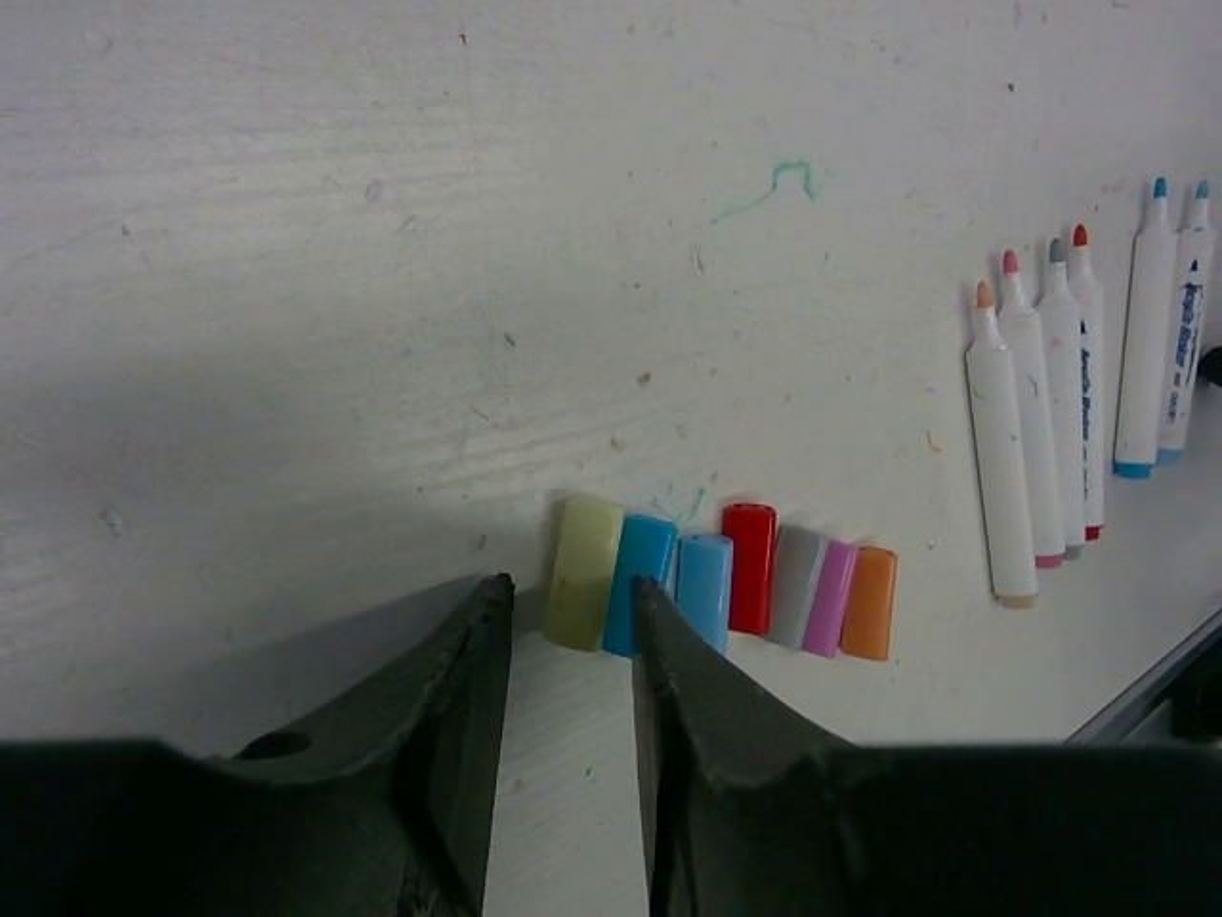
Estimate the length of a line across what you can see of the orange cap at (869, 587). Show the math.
Actual size ≈ 3.2 cm
Edges: (863, 659), (874, 546)
Size in the image = √((874 - 863)² + (659 - 546)²) = 114 px
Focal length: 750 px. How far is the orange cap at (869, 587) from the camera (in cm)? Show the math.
Depth = focal length · actual size / size in the image = 750 · 3.2 / 114 = 21.1 cm
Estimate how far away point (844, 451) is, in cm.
20.4
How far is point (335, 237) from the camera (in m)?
0.126
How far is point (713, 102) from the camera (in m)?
0.164
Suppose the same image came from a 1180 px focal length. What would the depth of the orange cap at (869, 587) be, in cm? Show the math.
Depth = focal length · actual size / size in the image = 1180 · 3.2 / 114 = 33.1 cm
